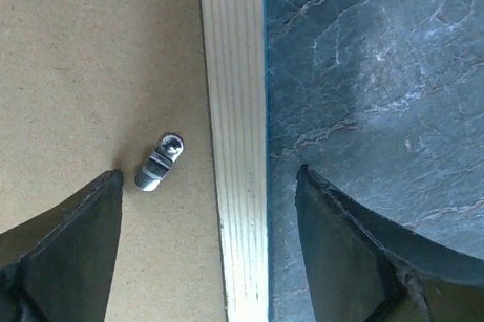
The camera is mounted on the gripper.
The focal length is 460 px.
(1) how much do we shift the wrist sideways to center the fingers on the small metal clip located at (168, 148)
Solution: left by 13 mm
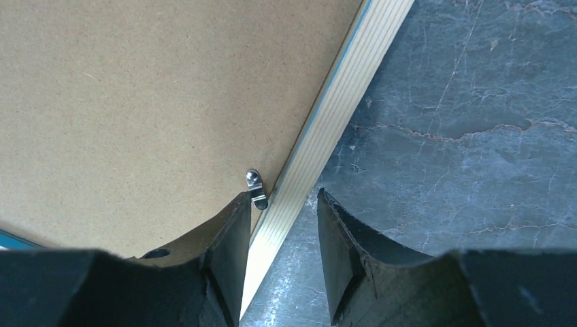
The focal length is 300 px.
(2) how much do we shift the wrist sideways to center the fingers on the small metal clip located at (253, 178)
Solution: left by 16 mm
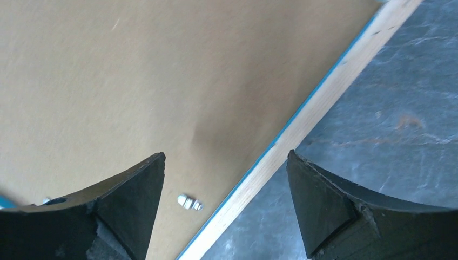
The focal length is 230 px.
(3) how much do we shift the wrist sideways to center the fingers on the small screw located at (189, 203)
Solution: left by 31 mm
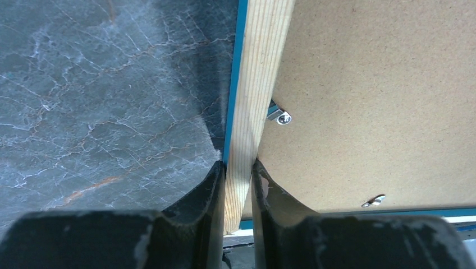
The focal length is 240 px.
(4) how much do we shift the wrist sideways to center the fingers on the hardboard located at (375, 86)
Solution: right by 70 mm
